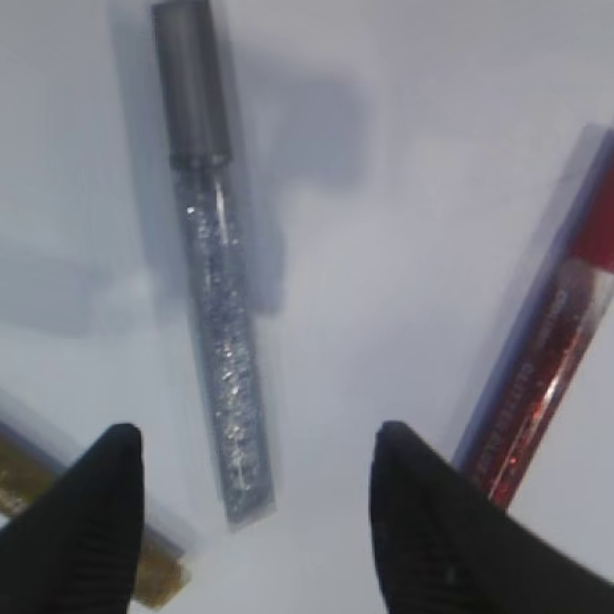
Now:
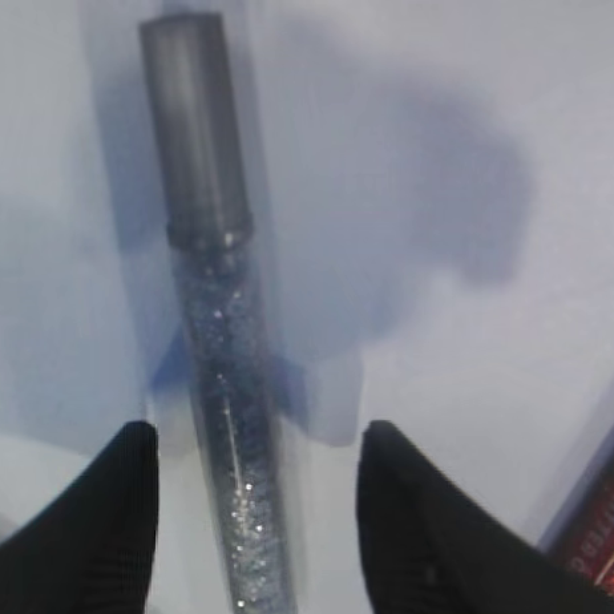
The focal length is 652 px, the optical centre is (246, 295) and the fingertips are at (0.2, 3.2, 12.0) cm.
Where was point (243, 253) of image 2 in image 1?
[225, 172]
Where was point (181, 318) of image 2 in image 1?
[178, 225]
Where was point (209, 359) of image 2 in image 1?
[200, 257]
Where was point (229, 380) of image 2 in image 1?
[217, 274]
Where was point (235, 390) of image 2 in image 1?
[222, 280]
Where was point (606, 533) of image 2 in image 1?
[513, 408]
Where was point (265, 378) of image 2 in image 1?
[244, 270]
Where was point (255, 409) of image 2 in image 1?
[236, 296]
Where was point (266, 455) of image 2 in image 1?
[246, 339]
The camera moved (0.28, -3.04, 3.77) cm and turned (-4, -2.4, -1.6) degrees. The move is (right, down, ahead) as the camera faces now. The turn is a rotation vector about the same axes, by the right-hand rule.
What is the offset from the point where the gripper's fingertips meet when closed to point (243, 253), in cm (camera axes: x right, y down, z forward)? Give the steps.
Match in image 1: (225, 172)
Lens distortion: small
With the camera's turn undone = (225, 172) rotated by (4, 2.4, 1.6) degrees = (256, 124)
Parallax in y = 124 - 253 = -129 px
Pixels from centre = 124 - 295 = -171 px
Depth = (focal length · move down - pixels from centre · move ahead) / parallax = (652 · (-3.04) - (-171) · 3.77) / (-129) = (-1982.08 - (-644.67)) / (-129) = -1337.41 / (-129) = 10.4 cm
Right of the camera = (x - centre x) · depth / focal length = (243 - 246) · 10.4 / 652 = 0.0 cm
Down from the camera = (y - centre y) · depth / focal length = (253 - 295) · 10.4 / 652 = -0.7 cm
Offset = (right, down, depth) - fingertips = (0.0, -0.7, 10.4) - (0.2, 3.2, 12.0) = (-0.2, -3.9, -1.6) cm
Would the fingertips close on that exact spot? no
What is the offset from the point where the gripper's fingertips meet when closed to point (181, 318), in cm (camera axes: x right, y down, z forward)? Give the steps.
Match in image 1: (178, 225)
Lens distortion: small
With the camera's turn undone = (178, 225) rotated by (4, 2.4, 1.6) degrees = (208, 177)
Parallax in y = 177 - 318 = -141 px
Pixels from centre = 177 - 295 = -118 px
Depth = (focal length · move down - pixels from centre · move ahead) / parallax = (652 · (-3.04) - (-118) · 3.77) / (-141) = (-1982.08 - (-444.86)) / (-141) = -1537.22 / (-141) = 10.9 cm
Right of the camera = (x - centre x) · depth / focal length = (181 - 246) · 10.9 / 652 = -1.1 cm
Down from the camera = (y - centre y) · depth / focal length = (318 - 295) · 10.9 / 652 = 0.4 cm
Offset = (right, down, depth) - fingertips = (-1.1, 0.4, 10.9) - (0.2, 3.2, 12.0) = (-1.3, -2.8, -1.1) cm
Would the fingertips close on that exact spot? no
